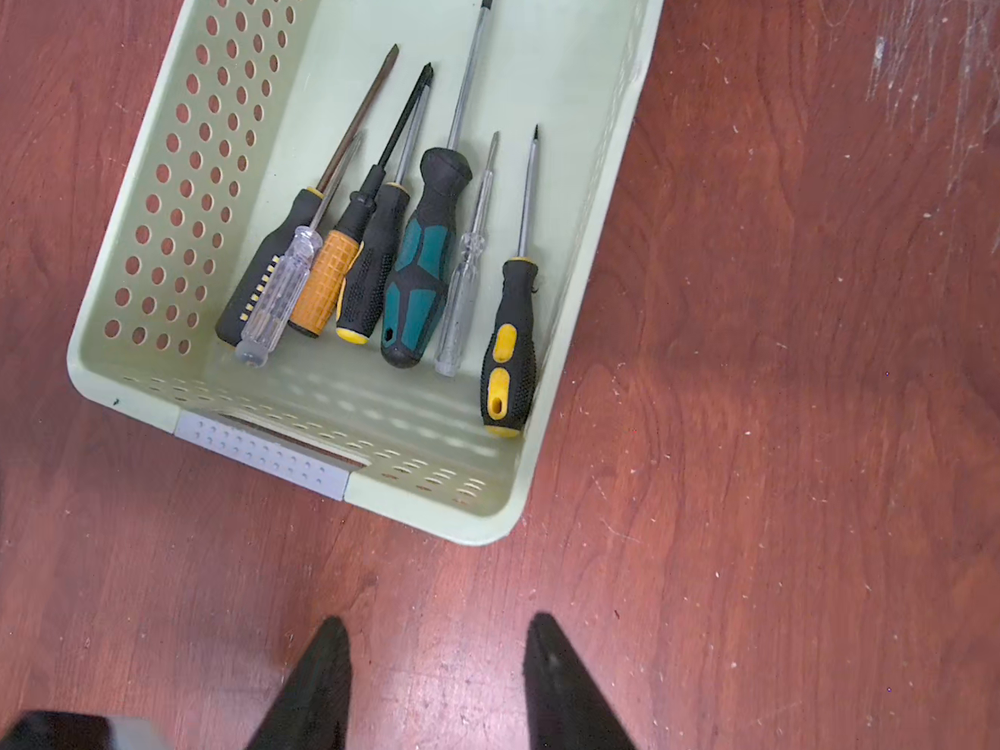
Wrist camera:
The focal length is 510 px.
### Which one is the hand closer to, the yellow-and-black screwdriver near (509,362) or the flat-blade screwdriver near (307,201)?
Options: the yellow-and-black screwdriver | the flat-blade screwdriver
the yellow-and-black screwdriver

### State the lateral offset of the teal screwdriver near (418,277) with respect to the gripper tips. Measure in millimetres.
Left: 10 millimetres.

### What is the distance between the camera and the teal screwdriver near (418,277)?
Options: 53 millimetres | 116 millimetres | 256 millimetres
256 millimetres

